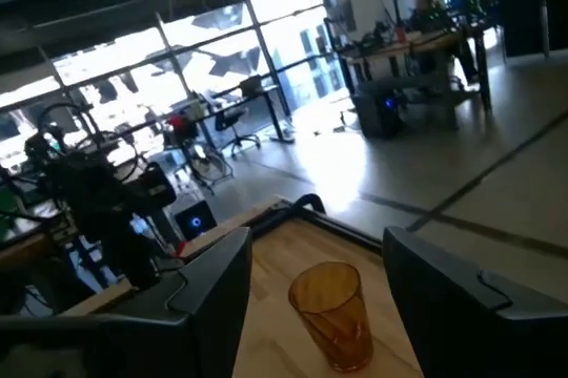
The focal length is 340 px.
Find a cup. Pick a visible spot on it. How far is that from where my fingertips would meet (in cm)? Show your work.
Where the fingertips would meet: pixel (326, 245), depth: about 10.9 cm
Cup: pixel (331, 311), depth: about 37.0 cm
Forward = object depth - fingertip depth = 37.0 - 10.9 = 26.1 cm
Right of the fingertips: about 3.1 cm
Down from the fingertips: about 11.6 cm
Distance = sqrt(forward^2 + right^2 + down^2) = sqrt(26.1^2 + 3.1^2 + 11.6^2) = 28.7 cm
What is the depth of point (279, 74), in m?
4.802
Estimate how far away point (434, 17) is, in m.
3.257
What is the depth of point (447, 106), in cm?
326.7
